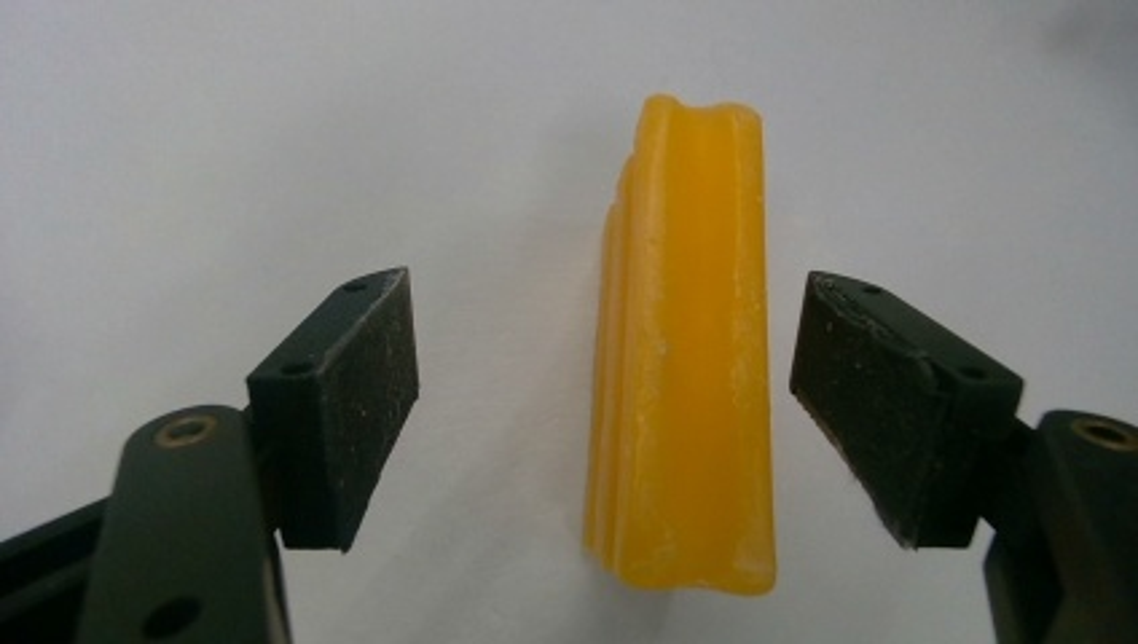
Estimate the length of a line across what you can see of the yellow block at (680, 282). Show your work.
Physical span ~ 10.8 cm
Opposite edges: (680, 105), (680, 586)
Span in pixels = 586 - 105 = 481 px
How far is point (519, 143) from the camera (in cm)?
20.8
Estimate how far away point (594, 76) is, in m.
0.219
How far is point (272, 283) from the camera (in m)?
0.188
